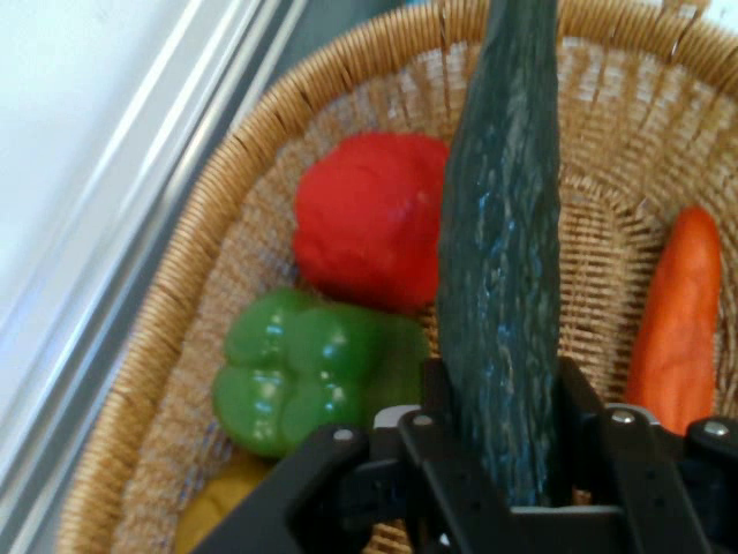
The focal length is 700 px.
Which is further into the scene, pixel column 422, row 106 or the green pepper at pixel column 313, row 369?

pixel column 422, row 106

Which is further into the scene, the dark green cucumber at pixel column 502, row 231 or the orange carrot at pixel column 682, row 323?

the orange carrot

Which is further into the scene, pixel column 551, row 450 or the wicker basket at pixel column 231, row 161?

the wicker basket at pixel column 231, row 161

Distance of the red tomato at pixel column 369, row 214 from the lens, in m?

0.273 metres

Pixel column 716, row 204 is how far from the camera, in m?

0.298 metres

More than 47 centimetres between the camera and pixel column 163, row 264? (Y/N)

N

